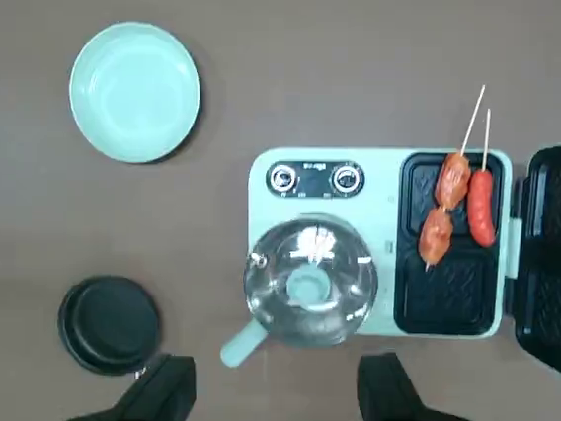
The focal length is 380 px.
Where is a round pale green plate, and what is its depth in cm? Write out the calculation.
Position in the image: (134, 79)
Endpoints: (134, 23), (134, 162)
Apparent size = 162 - 23 = 139 px
Physical size: about 19.9 cm
Depth = focal length * physical size / apparent size = 380 * 19.9 / 139 = 54.4 cm
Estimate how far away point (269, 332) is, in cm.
45.2
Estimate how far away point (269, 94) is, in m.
0.565
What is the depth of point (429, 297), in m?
0.530
